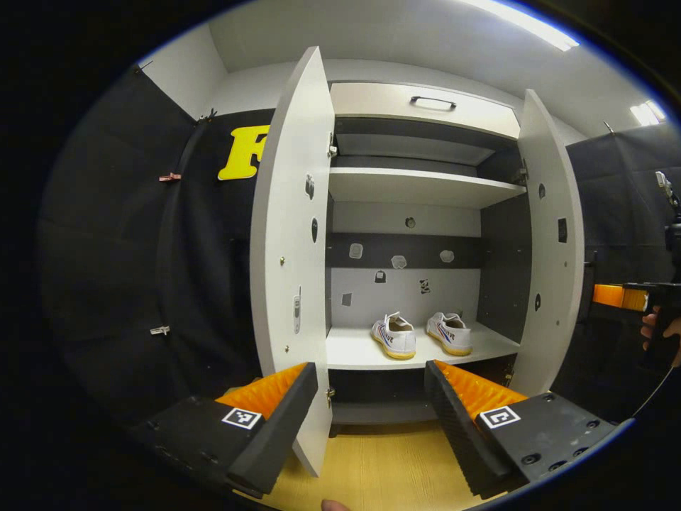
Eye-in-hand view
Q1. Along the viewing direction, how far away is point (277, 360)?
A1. Around 17.8 cm

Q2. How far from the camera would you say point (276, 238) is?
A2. Around 19.0 cm

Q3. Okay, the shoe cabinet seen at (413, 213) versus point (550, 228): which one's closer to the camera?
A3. Point (550, 228)

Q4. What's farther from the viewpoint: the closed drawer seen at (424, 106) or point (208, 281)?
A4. Point (208, 281)

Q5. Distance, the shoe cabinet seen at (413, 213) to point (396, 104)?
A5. Around 38.5 cm

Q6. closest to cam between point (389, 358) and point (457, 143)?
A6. Point (389, 358)

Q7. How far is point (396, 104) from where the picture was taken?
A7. Around 39.7 cm

